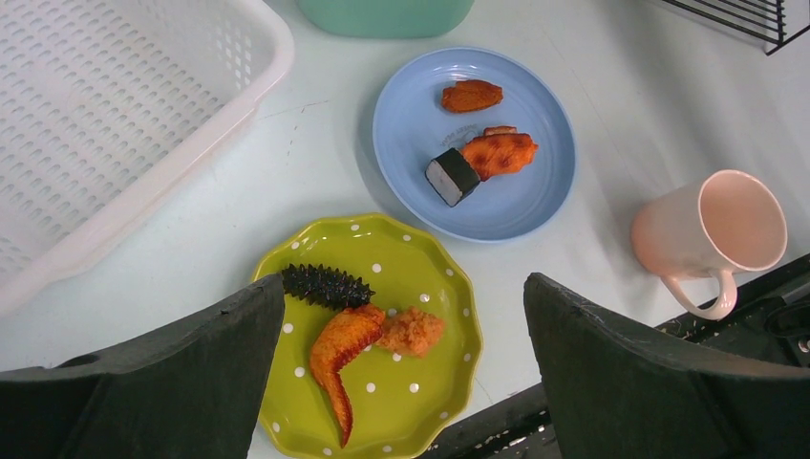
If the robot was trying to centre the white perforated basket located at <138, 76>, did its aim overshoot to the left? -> No
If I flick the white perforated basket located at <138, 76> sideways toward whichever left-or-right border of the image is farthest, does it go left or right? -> Right
